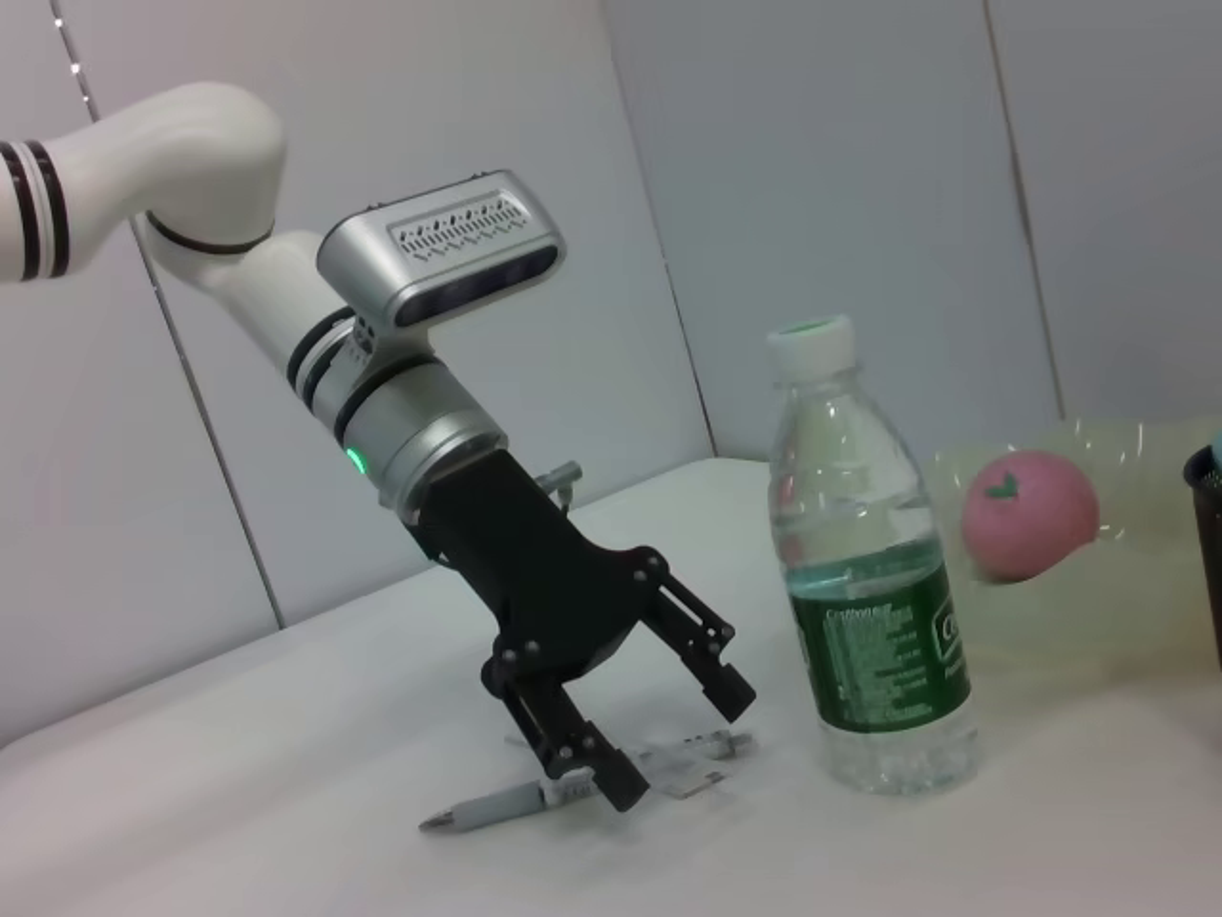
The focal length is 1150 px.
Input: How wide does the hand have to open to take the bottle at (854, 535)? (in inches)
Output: 2.2
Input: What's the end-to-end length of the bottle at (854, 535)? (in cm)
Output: 17.8
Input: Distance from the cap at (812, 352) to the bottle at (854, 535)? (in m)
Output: 0.067
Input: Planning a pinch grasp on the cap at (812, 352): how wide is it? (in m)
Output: 0.029
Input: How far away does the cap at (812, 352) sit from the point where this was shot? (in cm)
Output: 40.4
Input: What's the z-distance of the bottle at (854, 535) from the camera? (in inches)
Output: 16.1
